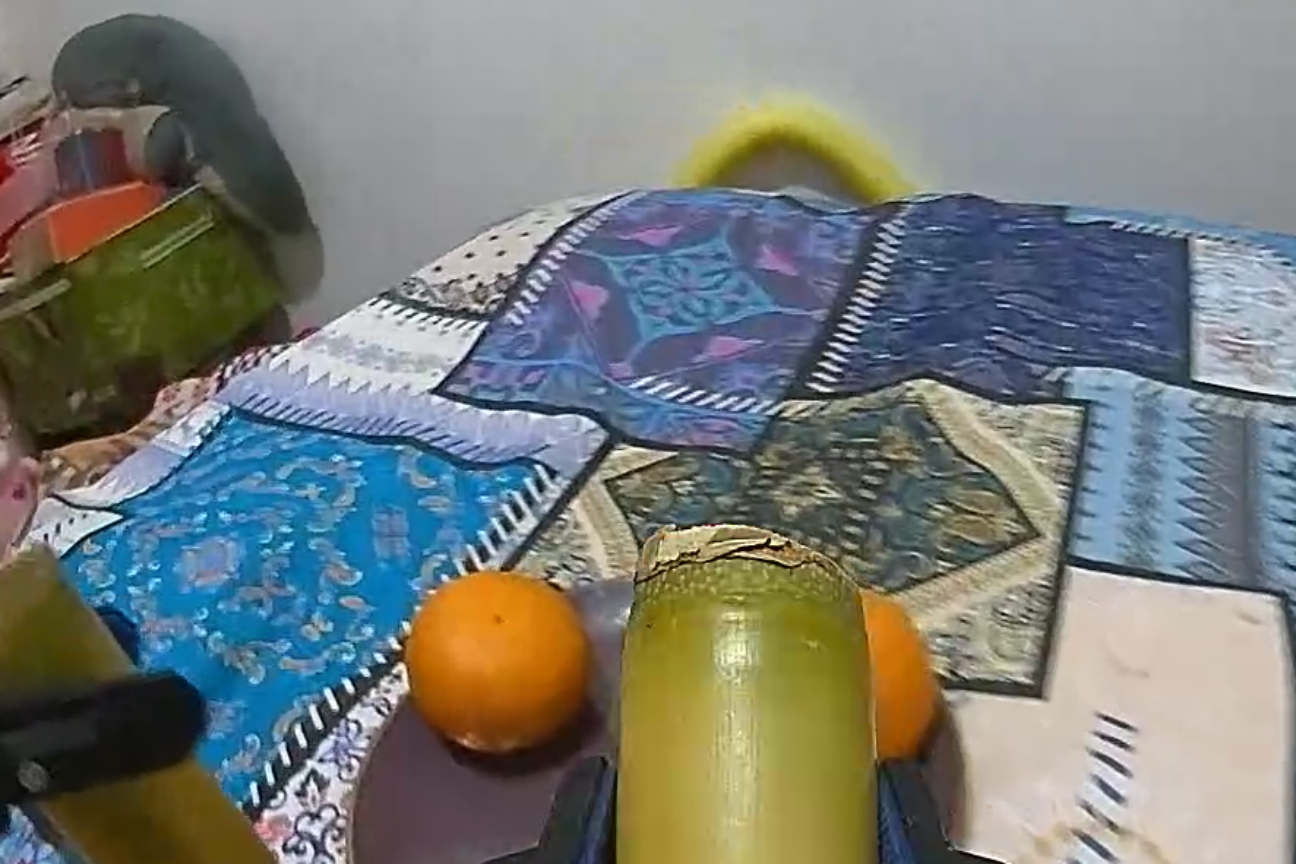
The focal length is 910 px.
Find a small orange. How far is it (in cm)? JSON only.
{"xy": [496, 651], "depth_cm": 27.8}
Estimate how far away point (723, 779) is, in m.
0.098
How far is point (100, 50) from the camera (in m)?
1.115
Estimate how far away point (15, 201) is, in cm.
108.7
